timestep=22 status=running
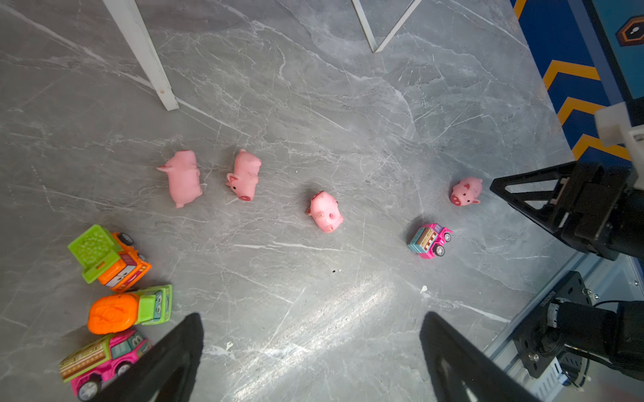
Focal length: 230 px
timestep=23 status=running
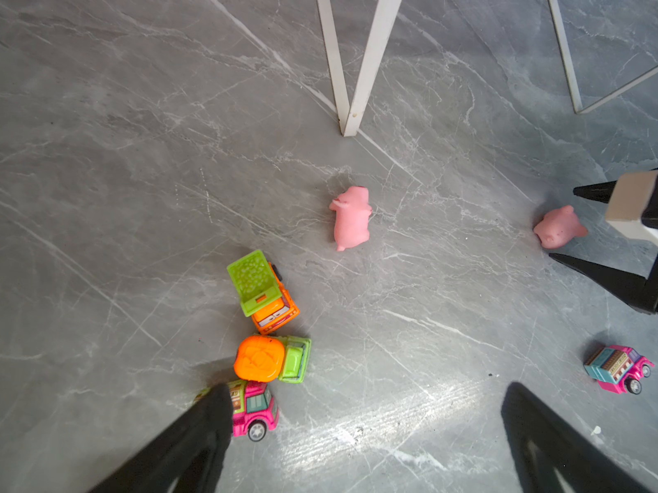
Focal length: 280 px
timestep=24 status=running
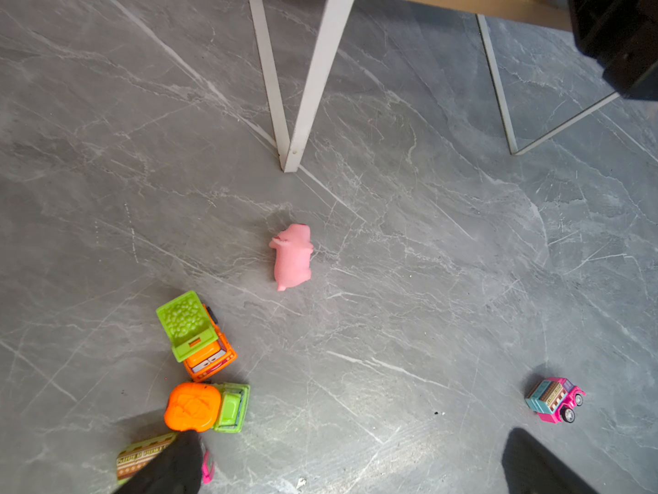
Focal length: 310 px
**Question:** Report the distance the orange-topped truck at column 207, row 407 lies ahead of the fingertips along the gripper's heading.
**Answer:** The approach-axis offset between the TCP and the orange-topped truck at column 207, row 407 is 72 mm.

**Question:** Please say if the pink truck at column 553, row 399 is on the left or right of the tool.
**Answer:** The lateral correction needed for the pink truck at column 553, row 399 is to the right.

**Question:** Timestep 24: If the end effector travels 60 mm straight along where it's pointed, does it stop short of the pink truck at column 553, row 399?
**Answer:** yes

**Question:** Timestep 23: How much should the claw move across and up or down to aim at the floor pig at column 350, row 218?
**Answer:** Aligning the claw with the floor pig at column 350, row 218 in the gripper's own frame takes 12 mm to the left and 8 mm up.

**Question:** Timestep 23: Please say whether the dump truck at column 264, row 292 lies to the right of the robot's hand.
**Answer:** no

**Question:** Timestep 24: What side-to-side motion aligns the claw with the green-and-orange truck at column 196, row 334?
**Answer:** The left-right offset of the green-and-orange truck at column 196, row 334 with respect to the end effector is 99 mm to the left.

